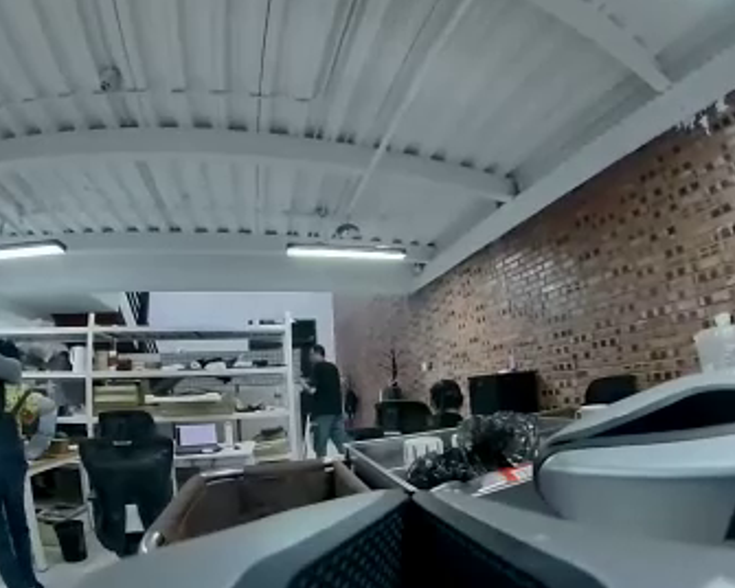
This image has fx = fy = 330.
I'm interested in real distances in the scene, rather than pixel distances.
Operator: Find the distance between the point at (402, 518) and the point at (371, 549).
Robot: It comes to 0.017 meters.
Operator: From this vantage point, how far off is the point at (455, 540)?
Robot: That's 0.070 meters.
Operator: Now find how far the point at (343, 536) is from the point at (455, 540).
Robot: Somewhere around 0.029 meters.
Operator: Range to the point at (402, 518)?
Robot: About 0.088 meters from the camera.
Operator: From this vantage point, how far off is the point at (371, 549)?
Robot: It's 0.074 meters away.
